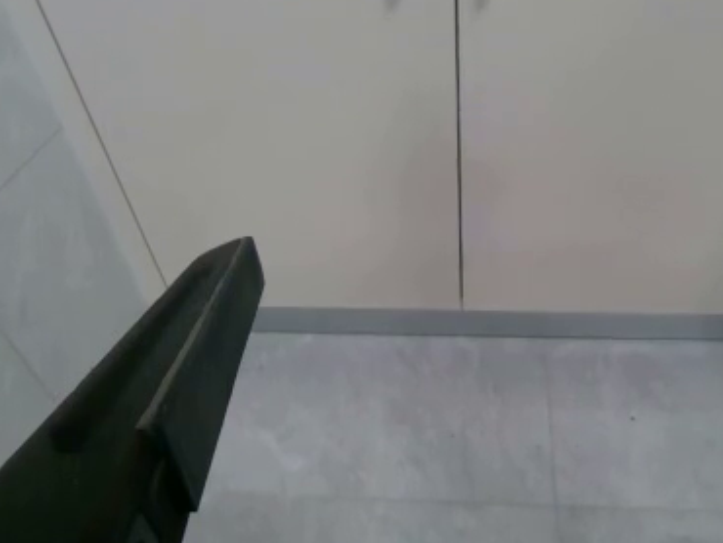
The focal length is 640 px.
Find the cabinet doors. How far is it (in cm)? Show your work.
Position in the image: (319, 100)
Edge pixels: (94, 116), (456, 116)
Size in pixels = 456 - 94 = 362 px
Real size ≈ 40.4 cm
Depth = focal length · real size / size in pixels = 640 · 40.4 / 362 = 71.4 cm
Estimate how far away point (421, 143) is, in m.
0.725
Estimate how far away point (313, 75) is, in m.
0.668
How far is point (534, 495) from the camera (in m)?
0.848
